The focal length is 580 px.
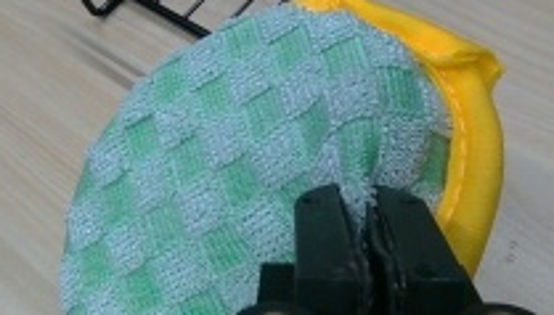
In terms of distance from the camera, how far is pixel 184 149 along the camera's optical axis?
0.496ft

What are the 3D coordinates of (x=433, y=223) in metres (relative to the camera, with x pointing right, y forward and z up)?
(0.025, 0.091, -0.011)

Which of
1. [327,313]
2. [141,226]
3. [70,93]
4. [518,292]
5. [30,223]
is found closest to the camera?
[327,313]

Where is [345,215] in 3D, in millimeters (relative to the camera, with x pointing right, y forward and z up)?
(13, 103, -11)

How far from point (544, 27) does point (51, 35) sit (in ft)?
0.78

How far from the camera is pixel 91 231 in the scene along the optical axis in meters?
0.16

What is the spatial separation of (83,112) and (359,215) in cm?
19.8

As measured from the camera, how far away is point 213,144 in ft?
0.48

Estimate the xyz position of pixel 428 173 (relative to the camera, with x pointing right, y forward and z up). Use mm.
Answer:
(34, 129, -4)

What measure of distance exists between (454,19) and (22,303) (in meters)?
0.22

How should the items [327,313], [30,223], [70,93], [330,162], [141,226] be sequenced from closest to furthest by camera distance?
[327,313]
[330,162]
[141,226]
[30,223]
[70,93]

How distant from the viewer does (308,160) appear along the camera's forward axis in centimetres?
12.5

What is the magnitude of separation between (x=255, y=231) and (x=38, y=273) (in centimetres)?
15.0

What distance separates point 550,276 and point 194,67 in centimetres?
14.1

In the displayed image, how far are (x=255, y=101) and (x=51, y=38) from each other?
20.1 cm

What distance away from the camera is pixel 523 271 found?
0.20 m

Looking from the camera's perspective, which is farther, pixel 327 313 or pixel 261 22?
pixel 261 22

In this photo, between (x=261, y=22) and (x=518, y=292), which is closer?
(x=261, y=22)

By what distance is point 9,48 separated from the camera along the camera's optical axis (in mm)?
307

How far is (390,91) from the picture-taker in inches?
4.89

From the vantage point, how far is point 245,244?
4.95 inches

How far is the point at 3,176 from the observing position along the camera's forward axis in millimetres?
267

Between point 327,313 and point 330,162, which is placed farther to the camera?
point 330,162
